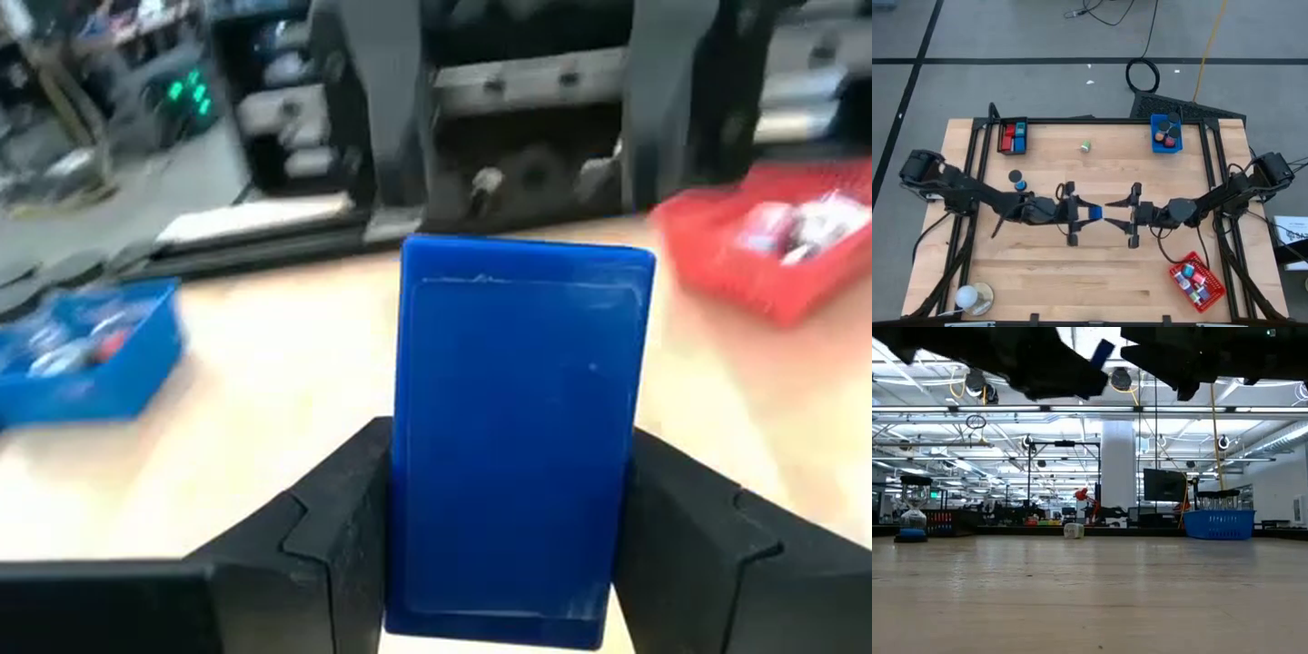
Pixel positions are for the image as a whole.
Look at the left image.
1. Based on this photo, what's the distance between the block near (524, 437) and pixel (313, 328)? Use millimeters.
My estimate is 415 millimeters.
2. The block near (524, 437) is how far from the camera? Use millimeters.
That's 82 millimeters.
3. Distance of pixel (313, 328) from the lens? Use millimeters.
Roughly 481 millimeters from the viewpoint.
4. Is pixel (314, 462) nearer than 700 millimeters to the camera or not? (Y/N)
Y
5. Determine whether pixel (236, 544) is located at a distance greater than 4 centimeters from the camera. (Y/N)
Y
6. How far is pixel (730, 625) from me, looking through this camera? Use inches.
It's about 2.4 inches away.
